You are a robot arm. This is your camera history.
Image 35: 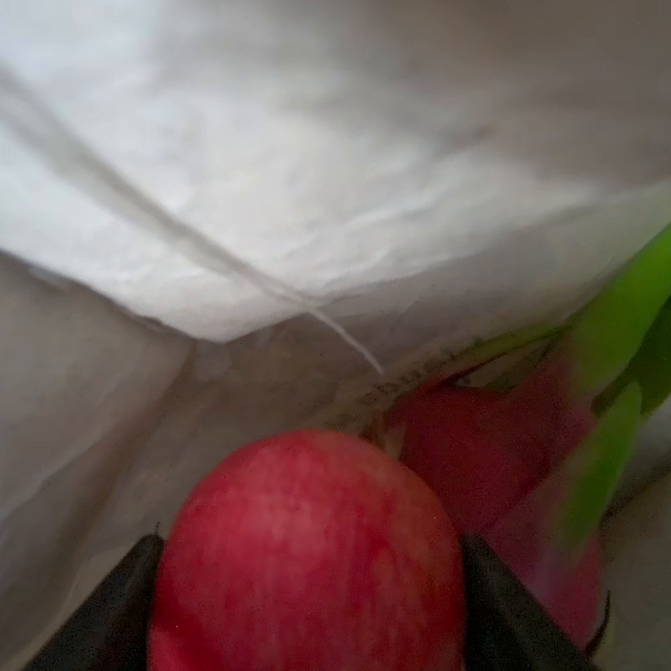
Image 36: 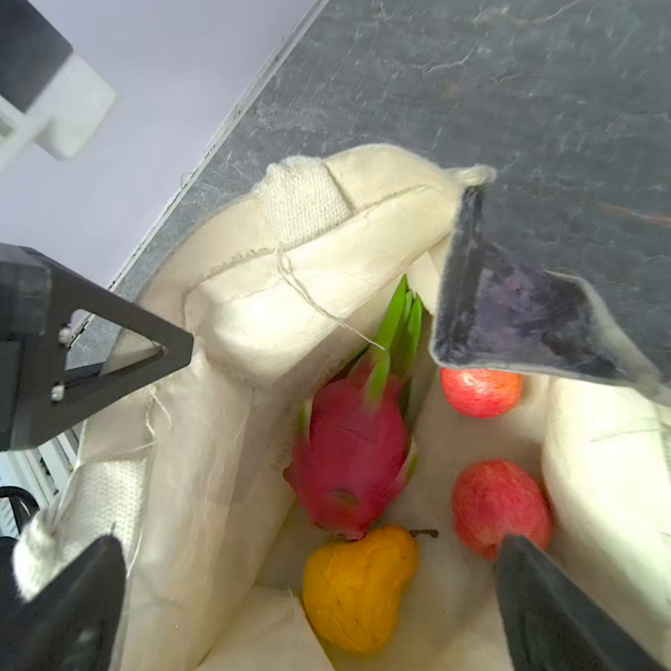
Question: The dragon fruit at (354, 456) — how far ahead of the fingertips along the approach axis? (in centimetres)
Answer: 17.0

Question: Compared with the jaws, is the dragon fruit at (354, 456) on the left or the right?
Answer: right

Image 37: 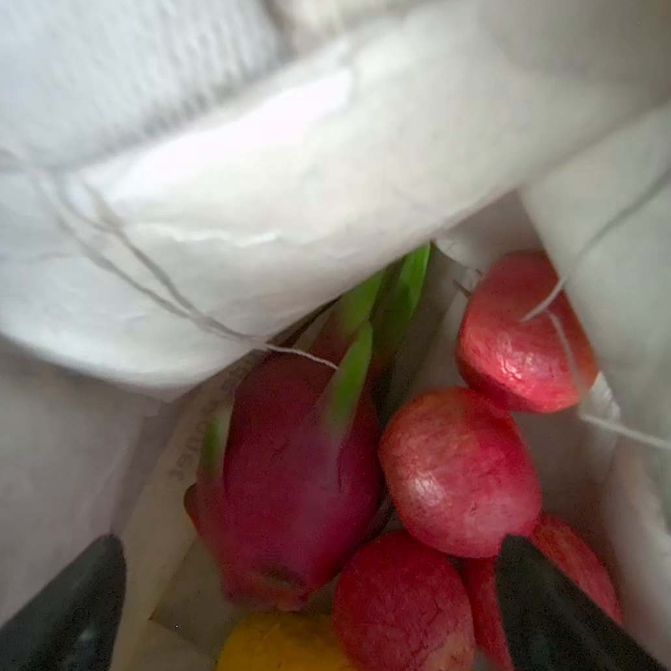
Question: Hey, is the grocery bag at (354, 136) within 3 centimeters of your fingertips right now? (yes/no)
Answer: No.

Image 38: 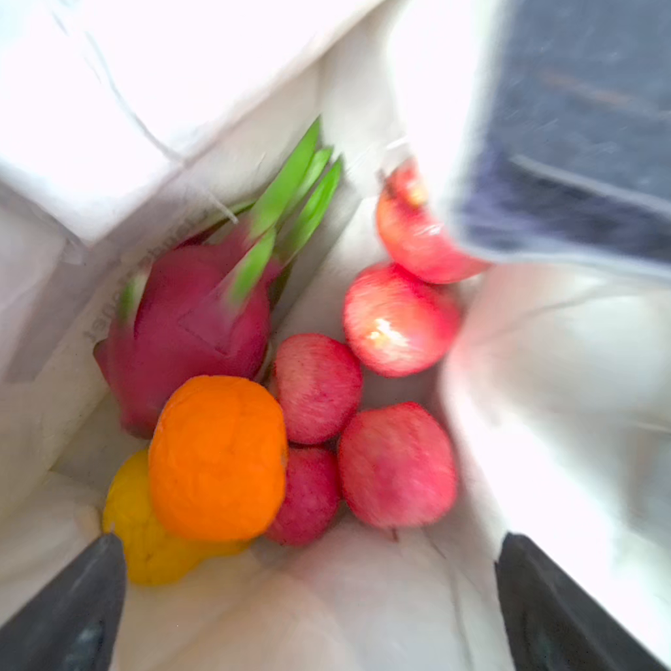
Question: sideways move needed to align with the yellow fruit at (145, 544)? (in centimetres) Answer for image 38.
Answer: 8.0 to the left

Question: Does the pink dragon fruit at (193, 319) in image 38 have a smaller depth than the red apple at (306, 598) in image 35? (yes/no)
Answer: No.

